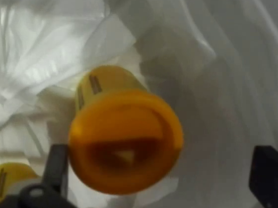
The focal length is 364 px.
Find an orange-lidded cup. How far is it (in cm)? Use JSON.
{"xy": [126, 142], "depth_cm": 15.6}
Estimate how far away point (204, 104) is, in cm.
19.4
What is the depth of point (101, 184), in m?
0.157
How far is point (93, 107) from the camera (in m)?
0.147
